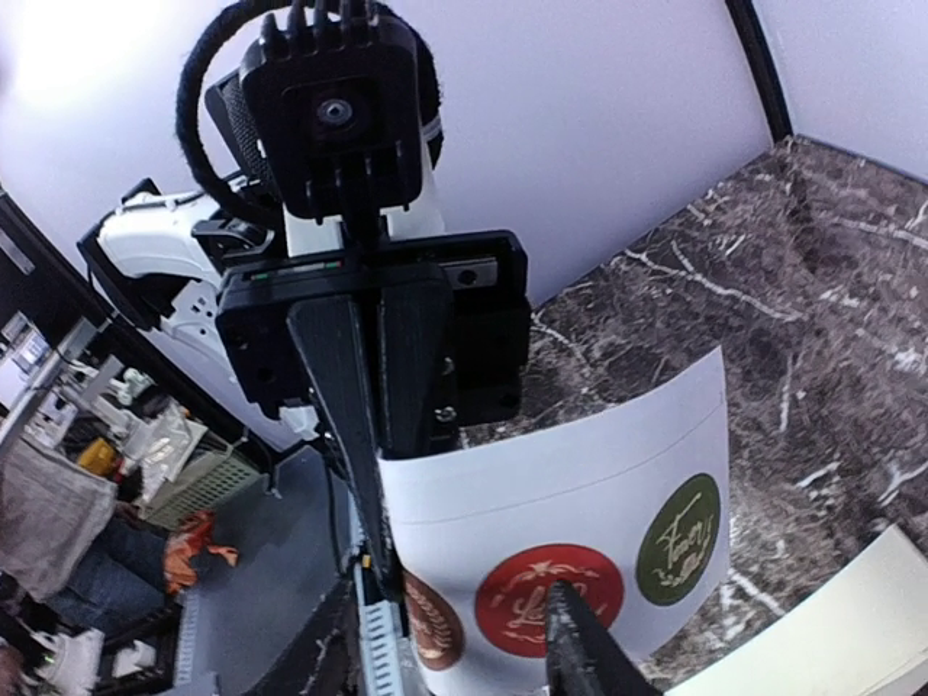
Question: Going straight to the red sticker at [514, 590] from the green sticker at [677, 544], does the wrist move toward the image's left or right side?
Answer: Left

Question: If the red sticker at [514, 590] had been mistakenly moved to exactly where the green sticker at [677, 544] is, which way would it need to go back in the image, right or left?
Answer: Left

